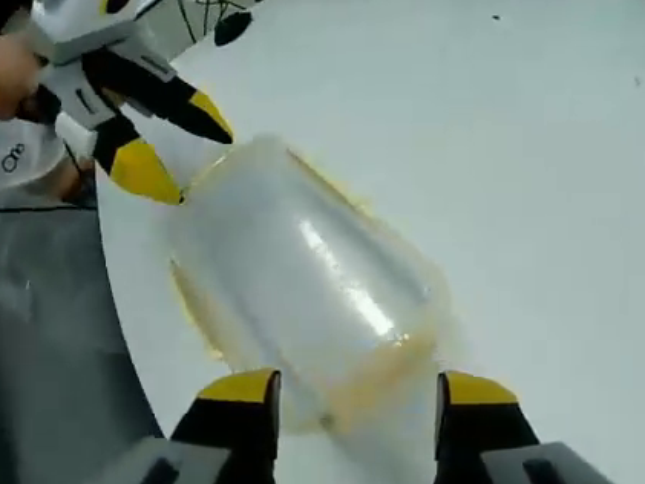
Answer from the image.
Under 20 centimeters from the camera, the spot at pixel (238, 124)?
no
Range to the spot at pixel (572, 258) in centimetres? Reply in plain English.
The spot at pixel (572, 258) has a depth from the camera of 18 centimeters.
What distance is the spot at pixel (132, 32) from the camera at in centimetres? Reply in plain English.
The spot at pixel (132, 32) has a depth from the camera of 18 centimeters.
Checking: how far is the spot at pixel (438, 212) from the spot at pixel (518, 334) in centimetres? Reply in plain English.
In the real scene, the spot at pixel (438, 212) and the spot at pixel (518, 334) are separated by 11 centimeters, point to point.
